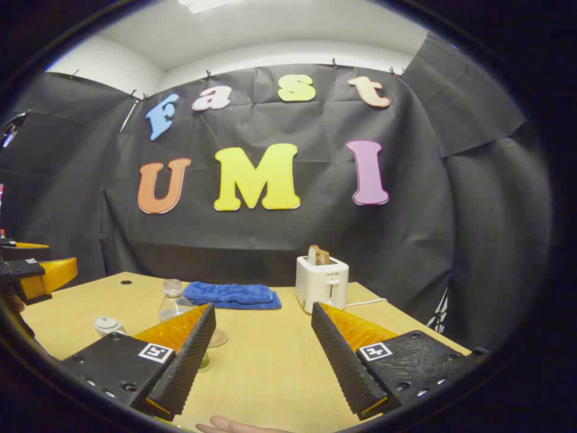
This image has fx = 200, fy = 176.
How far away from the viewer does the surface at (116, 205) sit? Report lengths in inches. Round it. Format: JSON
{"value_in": 32}

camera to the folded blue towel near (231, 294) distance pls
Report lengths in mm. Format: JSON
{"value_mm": 546}

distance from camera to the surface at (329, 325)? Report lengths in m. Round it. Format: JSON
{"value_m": 0.10}

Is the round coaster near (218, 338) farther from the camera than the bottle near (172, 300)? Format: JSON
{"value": true}

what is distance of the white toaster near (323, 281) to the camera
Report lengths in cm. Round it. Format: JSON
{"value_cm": 46}

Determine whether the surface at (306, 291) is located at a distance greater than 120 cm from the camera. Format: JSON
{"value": false}

